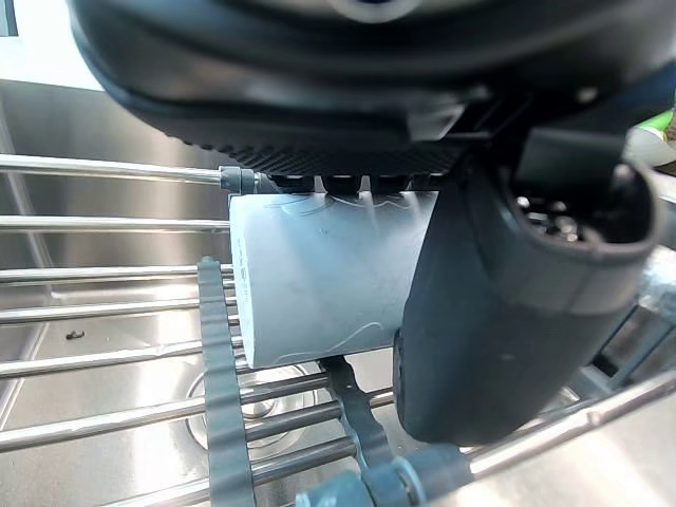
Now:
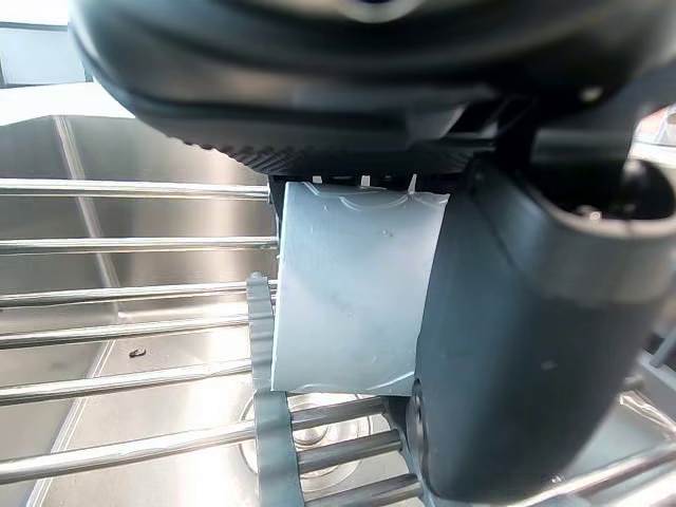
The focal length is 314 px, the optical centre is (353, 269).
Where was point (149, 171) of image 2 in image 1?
[87, 147]
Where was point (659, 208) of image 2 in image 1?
on the gripper
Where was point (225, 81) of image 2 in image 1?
on the gripper
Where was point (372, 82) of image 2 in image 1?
on the gripper
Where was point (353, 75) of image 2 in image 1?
on the gripper
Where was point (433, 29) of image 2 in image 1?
on the gripper
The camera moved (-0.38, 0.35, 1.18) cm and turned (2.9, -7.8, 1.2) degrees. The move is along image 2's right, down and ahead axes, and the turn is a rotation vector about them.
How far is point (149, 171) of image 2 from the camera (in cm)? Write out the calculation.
Same point in image 1: (87, 147)
Lens distortion: small
Without the rotation = (87, 147) rotated by (-2.9, 7.8, -1.2) degrees = (155, 180)
Parallax in y = 180 − 171 = 9 px, too small to triangulate
Depth ≈ 27.7 cm
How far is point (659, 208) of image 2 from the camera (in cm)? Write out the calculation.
Same point in image 1: it moves with the camera, so can't triangulate
Depth ≈ 4.5 cm
